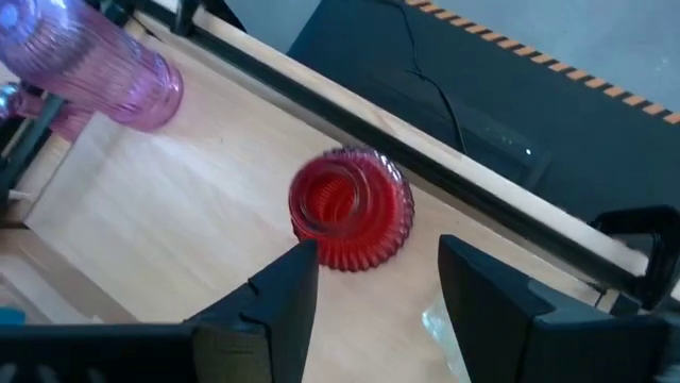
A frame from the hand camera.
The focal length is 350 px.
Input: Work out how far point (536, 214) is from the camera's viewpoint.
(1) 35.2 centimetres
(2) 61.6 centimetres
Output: 1
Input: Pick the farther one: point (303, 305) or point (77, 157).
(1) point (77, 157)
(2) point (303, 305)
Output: 1
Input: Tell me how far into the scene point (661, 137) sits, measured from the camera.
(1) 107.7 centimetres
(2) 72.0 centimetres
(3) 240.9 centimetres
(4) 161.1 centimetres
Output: 1
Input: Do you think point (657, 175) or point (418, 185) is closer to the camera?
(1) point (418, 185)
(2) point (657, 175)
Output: 1
